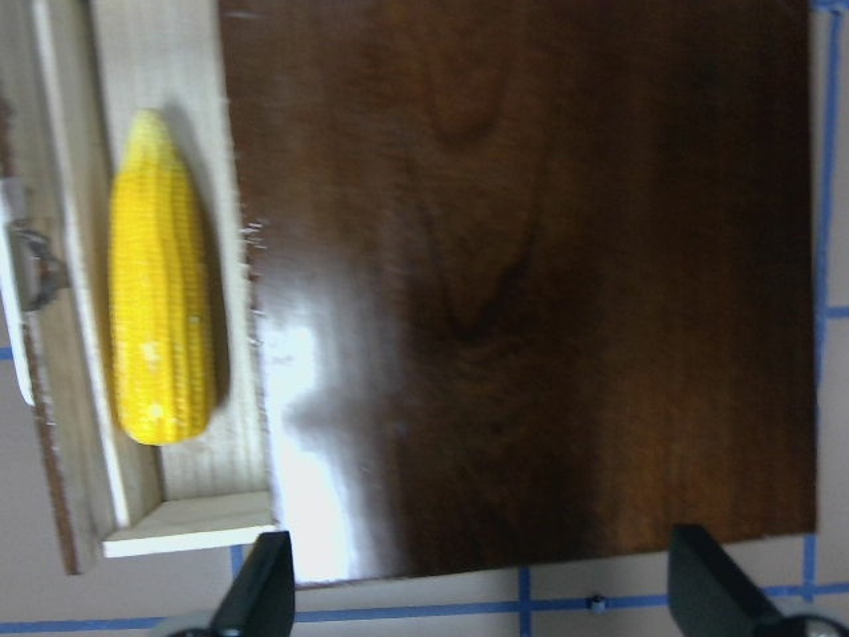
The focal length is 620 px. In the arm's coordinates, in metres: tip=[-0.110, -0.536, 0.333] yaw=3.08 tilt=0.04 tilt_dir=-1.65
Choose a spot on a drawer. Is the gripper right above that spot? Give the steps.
Drawer: at (128, 498)
Spot straight below the gripper: (457, 425)
Gap right in the image ≈ -0.209 m
Gap up in the image ≈ -0.071 m
Image right, in the arm's axes = (cos(yaw), sin(yaw)) = (cos(3.08), sin(3.08)) = (-0.998, 0.062)
Image up, in the arm's axes = (-sin(yaw), cos(yaw)) = (-0.062, -0.998)
Move = gap right * image right + gap up * image up = -0.209 * (-0.998, 0.062) + (-0.071) * (-0.062, -0.998) = (0.213, 0.058) m
Target = tip + move = (-0.110, -0.536) + (0.213, 0.058) = (0.103, -0.478) m
Distance to move = sqrt(0.213^2 + 0.058^2) = 0.221 m
Lined up (within 0.02 m)? 0.221 >= 0.02, so no
